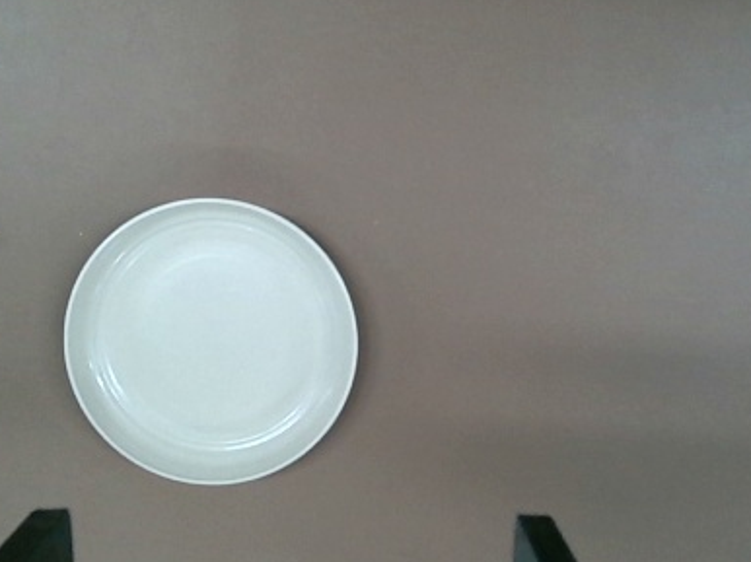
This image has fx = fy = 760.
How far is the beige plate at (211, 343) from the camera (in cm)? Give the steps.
True span ≈ 19.9 cm
Edges: (65, 342), (358, 342)
Span in pixels = 358 - 65 = 293 px
Depth = focal length × true span / span in pixels = 760 × 19.9 / 293 = 51.6 cm
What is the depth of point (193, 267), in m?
0.524
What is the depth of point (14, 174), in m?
0.522
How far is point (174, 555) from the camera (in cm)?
55.2
